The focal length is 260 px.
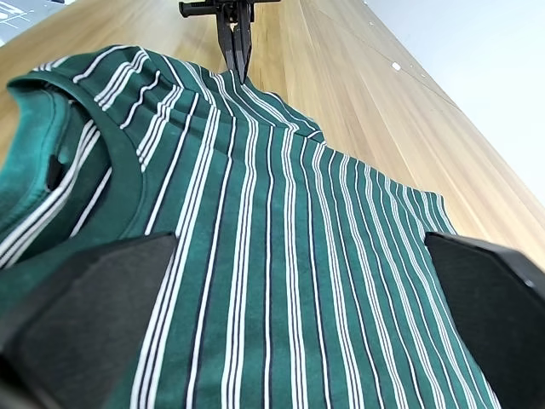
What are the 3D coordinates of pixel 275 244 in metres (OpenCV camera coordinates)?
(-0.003, 0.019, 0.202)

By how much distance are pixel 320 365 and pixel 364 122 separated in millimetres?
389

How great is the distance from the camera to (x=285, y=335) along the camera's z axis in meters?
0.165

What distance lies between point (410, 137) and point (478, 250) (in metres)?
0.503

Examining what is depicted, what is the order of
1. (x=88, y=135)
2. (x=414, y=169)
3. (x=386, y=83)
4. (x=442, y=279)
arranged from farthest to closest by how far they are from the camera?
1. (x=386, y=83)
2. (x=414, y=169)
3. (x=88, y=135)
4. (x=442, y=279)

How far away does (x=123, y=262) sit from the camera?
6.2 centimetres

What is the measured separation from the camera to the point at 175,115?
0.735ft

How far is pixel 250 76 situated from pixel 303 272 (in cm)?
27.6

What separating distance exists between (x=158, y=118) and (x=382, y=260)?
0.791 feet

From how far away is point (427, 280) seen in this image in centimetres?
26.9

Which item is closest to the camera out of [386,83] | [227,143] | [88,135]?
[88,135]

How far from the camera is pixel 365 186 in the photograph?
32.0 cm

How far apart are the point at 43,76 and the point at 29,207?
0.091 m

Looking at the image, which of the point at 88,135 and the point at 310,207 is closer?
the point at 88,135

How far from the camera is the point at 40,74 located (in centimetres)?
15.7

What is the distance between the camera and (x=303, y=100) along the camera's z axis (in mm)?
375

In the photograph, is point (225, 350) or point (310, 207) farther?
point (310, 207)

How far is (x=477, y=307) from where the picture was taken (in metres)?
0.069

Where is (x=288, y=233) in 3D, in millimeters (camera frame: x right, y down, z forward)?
(7, 11, 216)

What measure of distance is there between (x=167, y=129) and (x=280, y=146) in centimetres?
11.3

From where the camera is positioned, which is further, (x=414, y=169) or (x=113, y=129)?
(x=414, y=169)

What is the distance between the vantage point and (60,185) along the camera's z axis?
0.140 meters

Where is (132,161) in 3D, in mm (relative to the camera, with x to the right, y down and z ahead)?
(-100, -39, 175)
